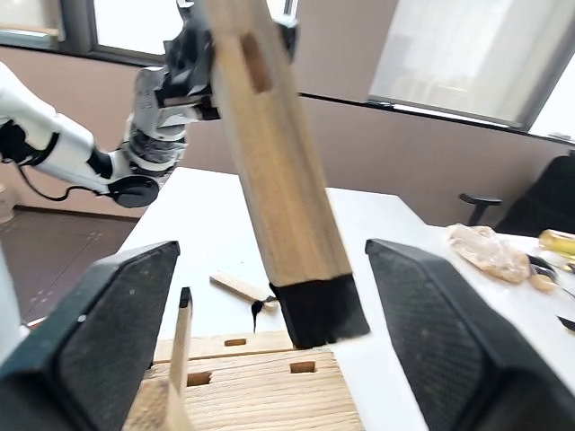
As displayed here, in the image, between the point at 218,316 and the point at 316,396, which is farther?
the point at 218,316

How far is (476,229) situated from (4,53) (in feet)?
6.175

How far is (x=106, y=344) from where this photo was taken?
6.3 cm

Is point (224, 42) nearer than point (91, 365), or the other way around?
point (91, 365)

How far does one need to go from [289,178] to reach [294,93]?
0.132 feet

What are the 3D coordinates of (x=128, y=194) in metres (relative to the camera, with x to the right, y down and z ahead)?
(-0.236, -0.056, 0.419)

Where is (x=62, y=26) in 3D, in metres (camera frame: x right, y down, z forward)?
(-0.914, -0.851, 1.107)

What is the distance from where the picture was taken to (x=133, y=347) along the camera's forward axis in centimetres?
7.4

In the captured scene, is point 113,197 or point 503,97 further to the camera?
point 503,97

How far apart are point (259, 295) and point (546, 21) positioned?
1.955 meters

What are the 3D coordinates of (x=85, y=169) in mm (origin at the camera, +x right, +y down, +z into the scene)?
(-264, -83, 368)

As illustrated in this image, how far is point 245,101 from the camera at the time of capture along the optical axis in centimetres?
12.5

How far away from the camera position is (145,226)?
0.587m

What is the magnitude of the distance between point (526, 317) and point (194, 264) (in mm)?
649

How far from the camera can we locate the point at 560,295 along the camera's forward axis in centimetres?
60.4

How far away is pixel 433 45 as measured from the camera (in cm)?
134.0

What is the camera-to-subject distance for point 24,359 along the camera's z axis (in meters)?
0.048

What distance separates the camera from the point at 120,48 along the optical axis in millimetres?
1249

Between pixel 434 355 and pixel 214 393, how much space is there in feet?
0.987

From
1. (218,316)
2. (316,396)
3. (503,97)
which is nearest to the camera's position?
(316,396)

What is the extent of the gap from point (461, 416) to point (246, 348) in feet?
1.076

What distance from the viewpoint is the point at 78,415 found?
55mm

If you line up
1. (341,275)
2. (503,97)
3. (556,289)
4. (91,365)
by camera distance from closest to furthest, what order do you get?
(91,365), (341,275), (556,289), (503,97)
